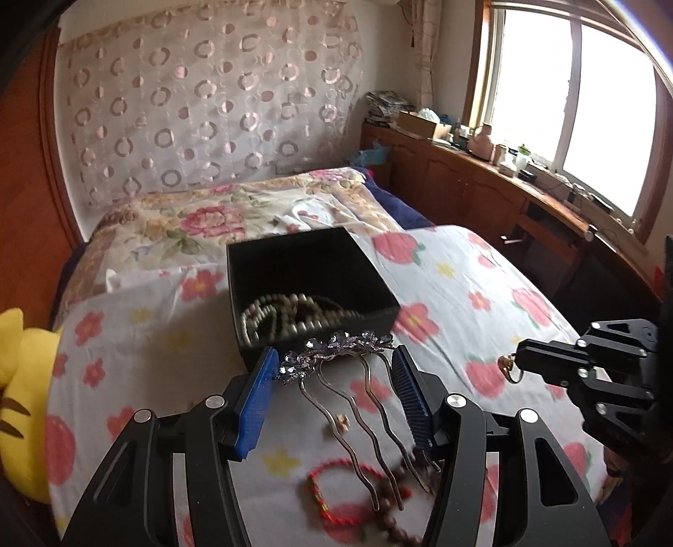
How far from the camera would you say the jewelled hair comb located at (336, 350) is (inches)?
5 inches
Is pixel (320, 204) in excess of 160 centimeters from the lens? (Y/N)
N
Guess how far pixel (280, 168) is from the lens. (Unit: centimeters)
191 centimeters
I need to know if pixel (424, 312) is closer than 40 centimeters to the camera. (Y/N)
Y
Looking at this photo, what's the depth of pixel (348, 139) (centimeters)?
195 centimeters
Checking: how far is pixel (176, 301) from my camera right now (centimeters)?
25 centimeters
